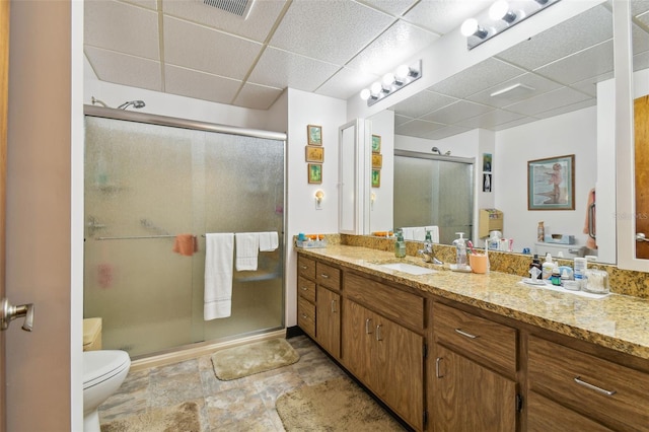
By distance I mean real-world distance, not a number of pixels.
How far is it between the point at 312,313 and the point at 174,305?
1.14m

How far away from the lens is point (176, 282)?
2307mm

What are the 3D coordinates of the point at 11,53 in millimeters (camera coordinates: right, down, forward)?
(-709, -369, 633)

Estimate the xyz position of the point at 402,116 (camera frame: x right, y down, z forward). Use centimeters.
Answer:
(65, -84, 235)

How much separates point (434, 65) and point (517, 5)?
0.54m

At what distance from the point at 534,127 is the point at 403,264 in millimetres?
1106

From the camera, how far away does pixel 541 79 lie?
1.48m

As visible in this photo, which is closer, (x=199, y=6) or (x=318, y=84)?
(x=199, y=6)

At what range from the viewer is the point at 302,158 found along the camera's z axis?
2729mm

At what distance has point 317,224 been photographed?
9.25 feet

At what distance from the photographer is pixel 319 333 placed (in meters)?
2.31

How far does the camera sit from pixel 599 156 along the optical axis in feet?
4.06

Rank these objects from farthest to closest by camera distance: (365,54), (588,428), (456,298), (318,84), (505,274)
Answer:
1. (318,84)
2. (365,54)
3. (505,274)
4. (456,298)
5. (588,428)

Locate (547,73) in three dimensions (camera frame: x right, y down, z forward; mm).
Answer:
(1158, -741, 1455)

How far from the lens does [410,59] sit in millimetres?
2160

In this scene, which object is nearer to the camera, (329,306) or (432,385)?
(432,385)

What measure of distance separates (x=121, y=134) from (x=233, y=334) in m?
1.86

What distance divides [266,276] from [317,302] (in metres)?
0.60

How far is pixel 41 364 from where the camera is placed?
2.19 feet

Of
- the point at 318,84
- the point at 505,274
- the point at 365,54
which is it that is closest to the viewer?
the point at 505,274

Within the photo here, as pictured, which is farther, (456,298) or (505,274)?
(505,274)

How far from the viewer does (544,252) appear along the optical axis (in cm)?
145

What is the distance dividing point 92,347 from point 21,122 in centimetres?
177
